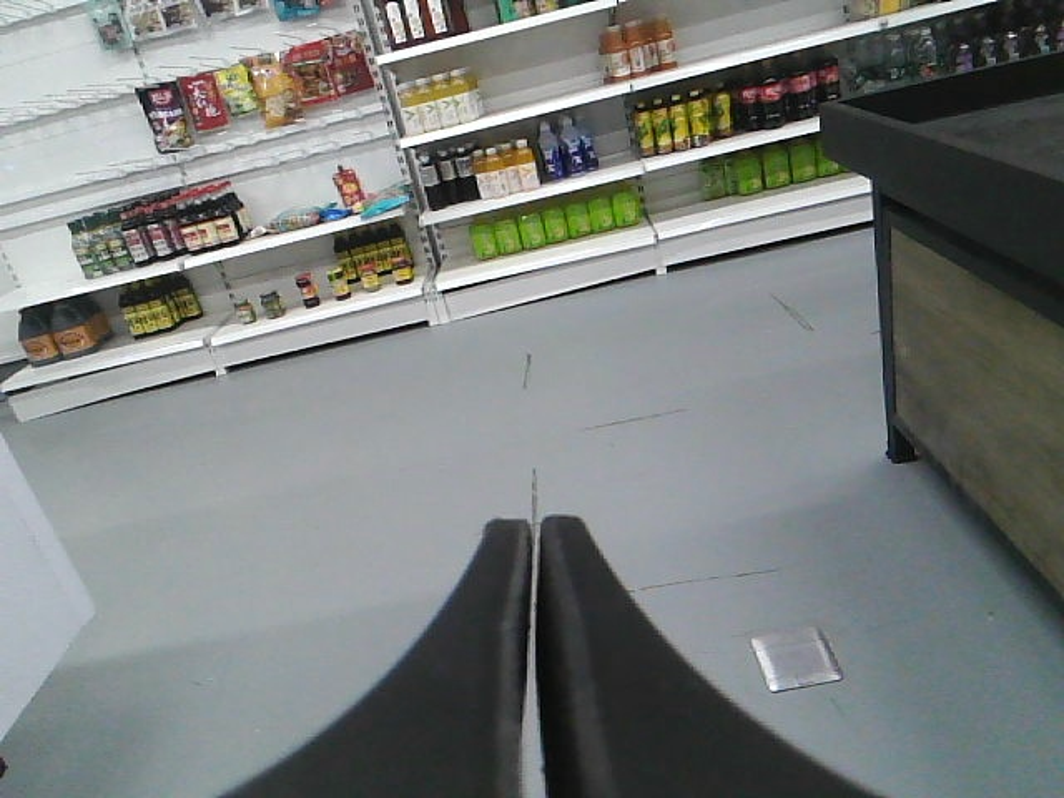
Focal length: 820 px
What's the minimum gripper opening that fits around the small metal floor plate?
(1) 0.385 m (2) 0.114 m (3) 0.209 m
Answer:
2
